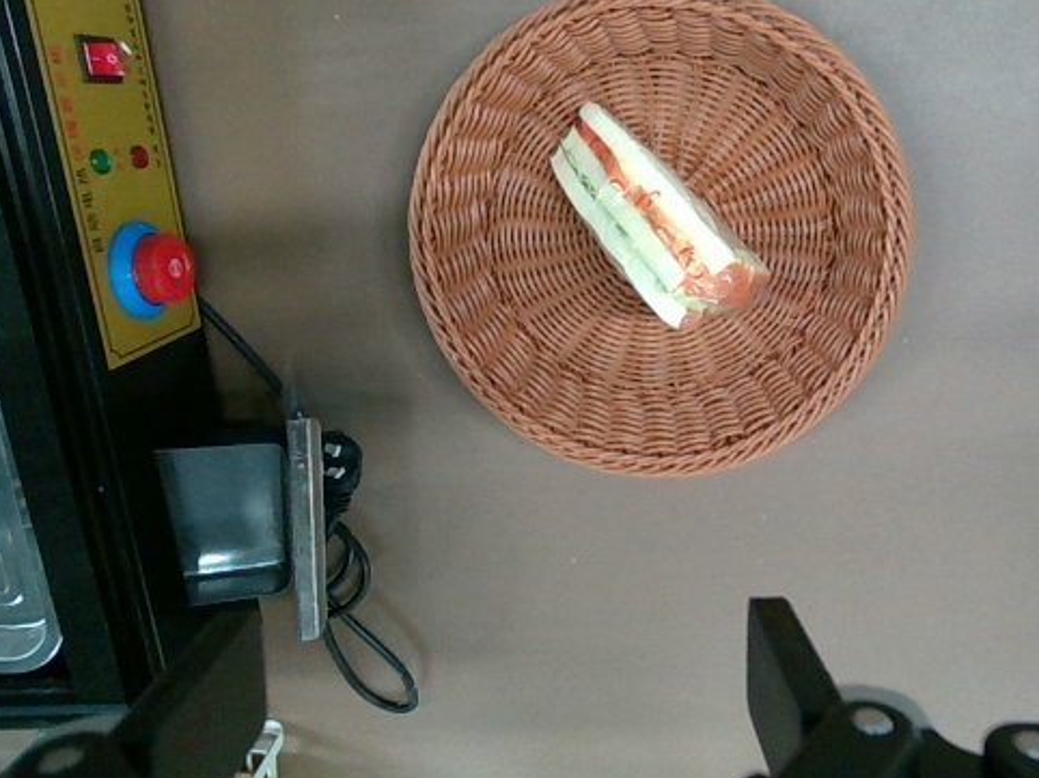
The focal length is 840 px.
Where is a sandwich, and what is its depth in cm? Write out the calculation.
Position in the image: (652, 214)
Edges: (611, 258), (685, 186)
Apparent span = √((685 - 611)² + (258 - 186)²) = 103 px
Physical span ≈ 5.4 cm
Distance from the camera = focal length · physical span / apparent span = 840 · 5.4 / 103 = 44.0 cm
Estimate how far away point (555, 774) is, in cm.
65.4
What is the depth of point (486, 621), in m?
0.622
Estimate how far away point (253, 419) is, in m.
0.588
